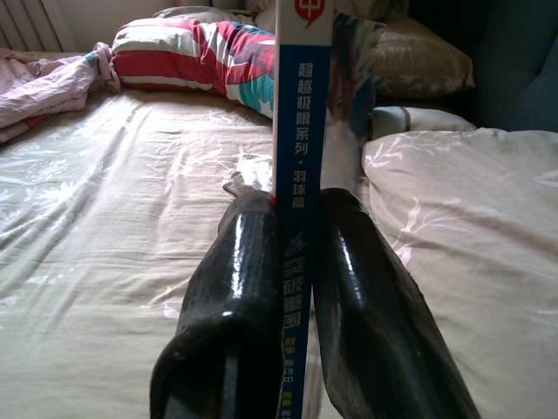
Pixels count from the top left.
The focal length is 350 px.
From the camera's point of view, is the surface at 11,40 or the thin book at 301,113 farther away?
The surface at 11,40.

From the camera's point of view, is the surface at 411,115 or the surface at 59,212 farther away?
The surface at 411,115.

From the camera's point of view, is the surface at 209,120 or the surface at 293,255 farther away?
The surface at 209,120.

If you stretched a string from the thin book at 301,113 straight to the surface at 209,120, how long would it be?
90.5 centimeters.

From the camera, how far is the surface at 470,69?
92.3 centimeters.

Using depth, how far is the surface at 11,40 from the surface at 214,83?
99.1 centimeters.

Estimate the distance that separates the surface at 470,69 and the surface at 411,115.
24.9 centimeters.

